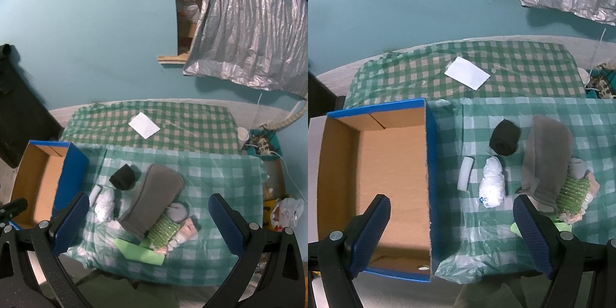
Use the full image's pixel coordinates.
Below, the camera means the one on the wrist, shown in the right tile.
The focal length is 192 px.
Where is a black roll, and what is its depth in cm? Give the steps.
Pixel: (504, 137)
Endpoints: (499, 155), (510, 121)
Span in the image = √((510 - 499)² + (155 - 121)²) = 36 px
Real span ≈ 7.2 cm
Depth = focal length × real span / span in the image = 192 × 7.2 / 36 = 38.4 cm
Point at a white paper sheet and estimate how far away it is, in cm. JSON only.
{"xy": [468, 72], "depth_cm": 83.4}
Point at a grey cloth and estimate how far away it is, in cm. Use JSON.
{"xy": [547, 162], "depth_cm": 34.0}
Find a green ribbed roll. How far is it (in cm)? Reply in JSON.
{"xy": [574, 193], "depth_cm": 30.4}
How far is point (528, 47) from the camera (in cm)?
83.7
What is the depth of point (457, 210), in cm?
36.9
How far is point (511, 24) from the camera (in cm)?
75.5
